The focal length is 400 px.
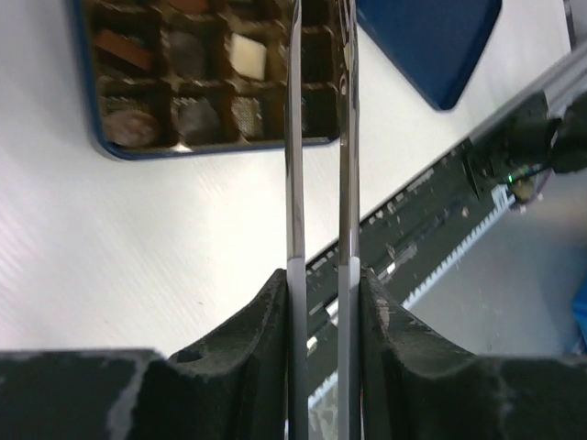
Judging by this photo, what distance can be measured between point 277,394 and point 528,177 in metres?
0.558

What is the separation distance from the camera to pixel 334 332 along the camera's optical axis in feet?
1.340

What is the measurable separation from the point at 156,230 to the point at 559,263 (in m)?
0.650

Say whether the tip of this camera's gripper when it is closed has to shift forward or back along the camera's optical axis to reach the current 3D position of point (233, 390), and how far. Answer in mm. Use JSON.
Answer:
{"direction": "back", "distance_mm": 97}

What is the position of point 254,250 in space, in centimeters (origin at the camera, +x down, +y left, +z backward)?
(2.7, 3.4, -35.9)

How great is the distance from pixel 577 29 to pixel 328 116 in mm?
593

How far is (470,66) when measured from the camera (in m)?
0.464

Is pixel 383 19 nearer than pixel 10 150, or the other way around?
pixel 10 150

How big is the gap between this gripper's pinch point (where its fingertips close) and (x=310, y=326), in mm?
262

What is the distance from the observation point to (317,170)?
1.247 ft

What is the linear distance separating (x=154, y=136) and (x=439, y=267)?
0.360m

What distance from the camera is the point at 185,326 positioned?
0.336 meters

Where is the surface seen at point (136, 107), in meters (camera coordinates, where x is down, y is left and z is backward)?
(-0.076, 0.106, -0.278)

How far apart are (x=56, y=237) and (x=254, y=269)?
15.1 cm

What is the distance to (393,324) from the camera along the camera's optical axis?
0.285 feet

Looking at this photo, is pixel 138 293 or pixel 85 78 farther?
pixel 138 293

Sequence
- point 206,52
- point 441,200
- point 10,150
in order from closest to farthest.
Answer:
1. point 10,150
2. point 206,52
3. point 441,200

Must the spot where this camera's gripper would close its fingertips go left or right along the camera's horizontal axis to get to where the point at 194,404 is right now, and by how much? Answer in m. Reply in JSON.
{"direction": "left", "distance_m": 0.023}

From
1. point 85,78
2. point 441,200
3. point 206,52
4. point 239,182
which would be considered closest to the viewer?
point 85,78

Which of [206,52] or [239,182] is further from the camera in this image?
[239,182]

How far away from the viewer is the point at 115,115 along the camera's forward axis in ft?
0.885

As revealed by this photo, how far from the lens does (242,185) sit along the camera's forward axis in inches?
13.59

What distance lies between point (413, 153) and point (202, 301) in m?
0.274

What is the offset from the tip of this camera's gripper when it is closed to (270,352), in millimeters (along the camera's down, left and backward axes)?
(7, 16, 70)

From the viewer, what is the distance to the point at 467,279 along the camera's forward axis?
20.16 inches

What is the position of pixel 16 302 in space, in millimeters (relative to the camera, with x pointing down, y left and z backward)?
(55, 182, -278)

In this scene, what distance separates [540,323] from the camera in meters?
0.628
